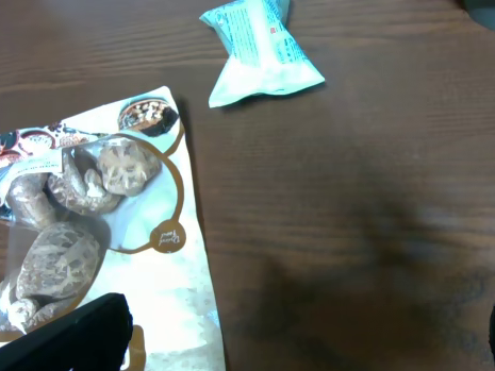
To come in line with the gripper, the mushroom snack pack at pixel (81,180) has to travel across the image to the right.
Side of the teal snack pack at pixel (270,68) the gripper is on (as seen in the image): right
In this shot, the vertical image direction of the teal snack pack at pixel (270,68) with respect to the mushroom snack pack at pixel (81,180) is up.
